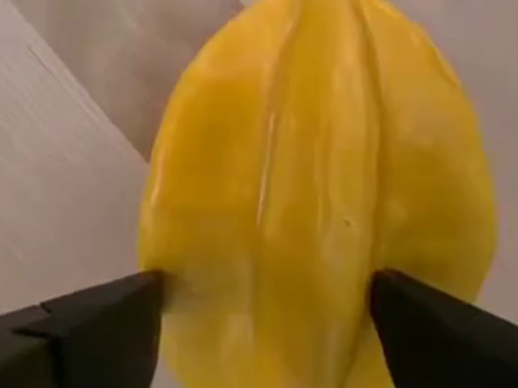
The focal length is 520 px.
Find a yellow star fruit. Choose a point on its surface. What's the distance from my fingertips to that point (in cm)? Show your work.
Where the fingertips would meet: pixel (276, 300), depth ≈ 10.9 cm
Yellow star fruit: pixel (316, 209), depth ≈ 9.9 cm
Forward = object depth - fingertip depth = 9.9 - 10.9 = -1.0 cm
Right of the fingertips ≈ 0.7 cm
Down from the fingertips ≈ -1.9 cm
Distance = sqrt(forward^2 + right^2 + down^2) = sqrt((-1.0)^2 + 0.7^2 + (-1.9)^2) = 2.3 cm
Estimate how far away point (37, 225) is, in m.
0.152
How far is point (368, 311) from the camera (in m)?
0.105
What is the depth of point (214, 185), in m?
0.104
